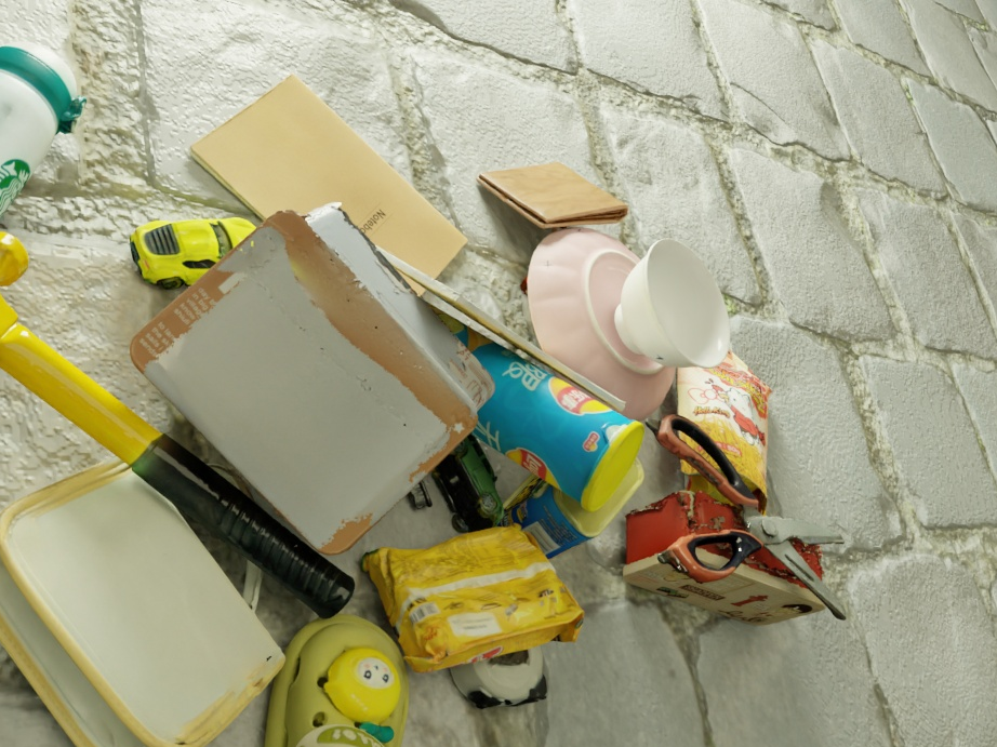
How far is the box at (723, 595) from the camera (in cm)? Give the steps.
Edges: (626, 540), (824, 606)
Actual span ≈ 17.8 cm
Span in the image = √((824 − 626)² + (606 − 540)²) = 209 px
Focal length ≈ 990 px
Distance from the camera = focal length × actual span / span in the image = 990 × 17.8 / 209 = 84.3 cm
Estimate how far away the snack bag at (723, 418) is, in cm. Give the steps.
Edges: (719, 363), (716, 496)
Actual span ≈ 12.8 cm
Span in the image = √((719 − 716)² + (496 − 363)²) = 133 px
Distance from the camera = focal length × actual span / span in the image = 990 × 12.8 / 133 = 95.3 cm
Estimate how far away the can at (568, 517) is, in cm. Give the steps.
Edges: (503, 505), (639, 486)
Actual span ≈ 10.7 cm
Span in the image = √((639 − 503)² + (505 − 486)²) = 137 px
Distance from the camera = focal length × actual span / span in the image = 990 × 10.7 / 137 = 77.3 cm
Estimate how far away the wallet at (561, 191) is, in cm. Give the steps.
Edges: (477, 177), (627, 212)
Actual span ≈ 14.6 cm
Span in the image = √((627 − 477)² + (212 − 177)²) = 154 px
Distance from the camera = focal length × actual span / span in the image = 990 × 14.6 / 154 = 93.9 cm
